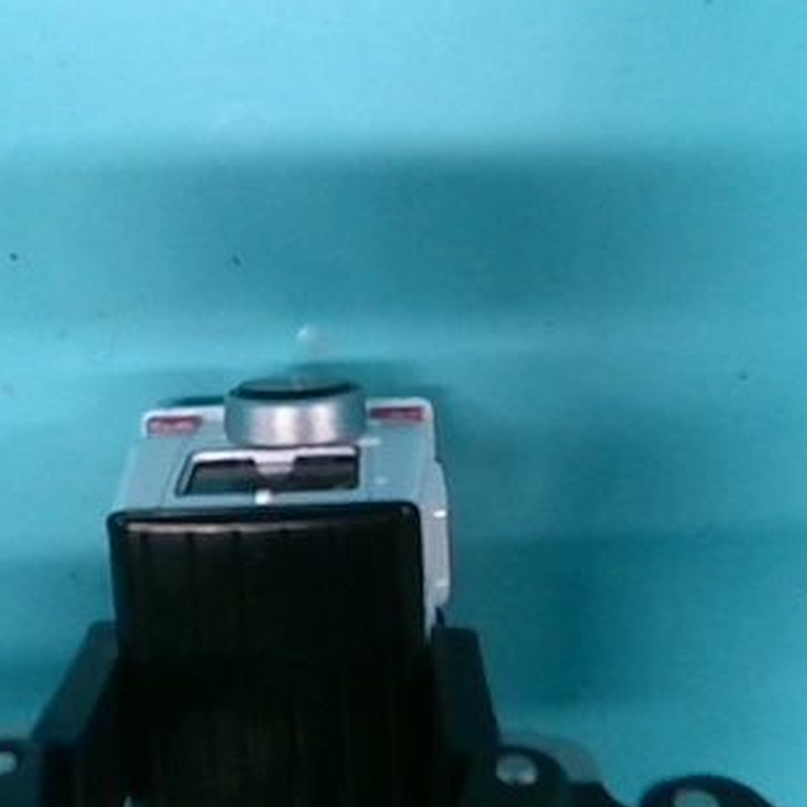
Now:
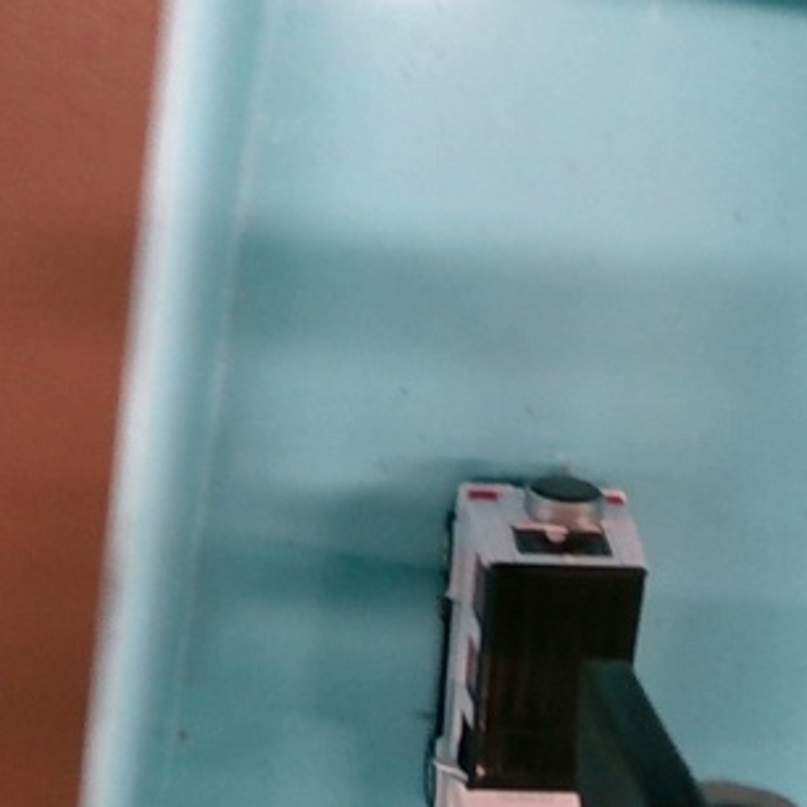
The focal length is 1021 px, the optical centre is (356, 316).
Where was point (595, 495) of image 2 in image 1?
[339, 389]
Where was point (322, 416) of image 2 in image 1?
out of view
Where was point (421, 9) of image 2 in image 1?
out of view
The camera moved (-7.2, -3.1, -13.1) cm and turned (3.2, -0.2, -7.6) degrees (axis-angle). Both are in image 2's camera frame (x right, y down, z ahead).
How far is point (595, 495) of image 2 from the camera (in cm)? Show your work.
Match in image 1: (339, 389)
Lens distortion: small
With the camera's turn undone = (339, 389) rotated by (-3.2, 0.2, 7.6) degrees = (329, 444)
Shift in x = 329 − 595 = -266 px
Pixels from centre = 329 − 356 = -27 px
Depth = (focal length × move right − pixels from centre × move ahead) ÷ shift = (1021 × (-7.2) − (-27) × (-13.1)) ÷ (-266) = (-7351.2 − 353.7) ÷ (-266) = -7704.9 ÷ (-266) = 29.0 cm
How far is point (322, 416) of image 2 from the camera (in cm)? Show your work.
Match in image 1: out of view, so can't triangulate
Depth ≈ 31.3 cm
